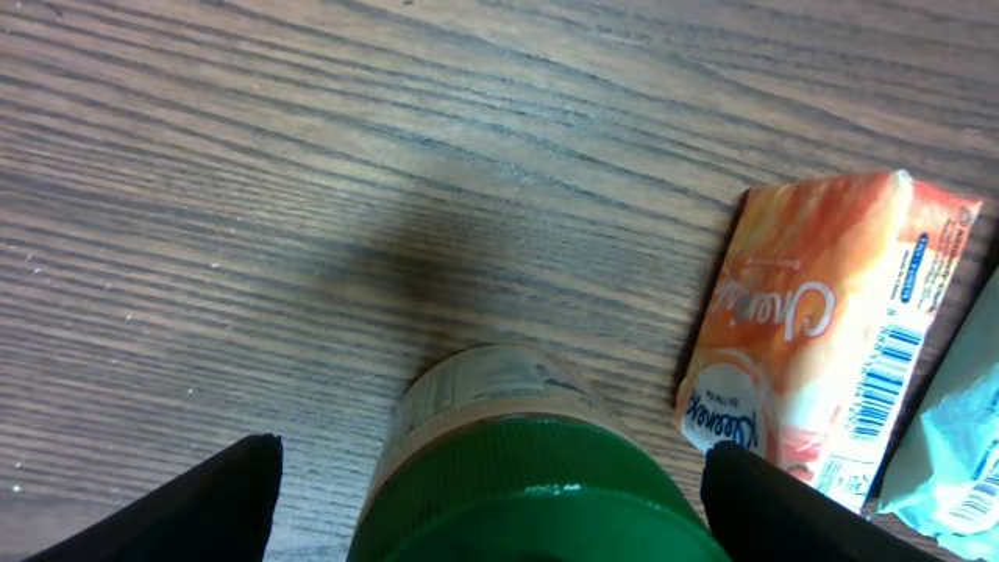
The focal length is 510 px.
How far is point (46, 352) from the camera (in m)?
0.141
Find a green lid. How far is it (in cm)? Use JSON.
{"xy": [536, 489], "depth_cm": 6.6}
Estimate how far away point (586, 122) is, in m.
0.147
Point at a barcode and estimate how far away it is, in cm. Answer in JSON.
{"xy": [896, 350], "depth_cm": 10.6}
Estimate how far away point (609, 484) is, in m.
0.069
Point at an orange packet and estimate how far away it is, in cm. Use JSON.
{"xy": [848, 242], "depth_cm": 10.7}
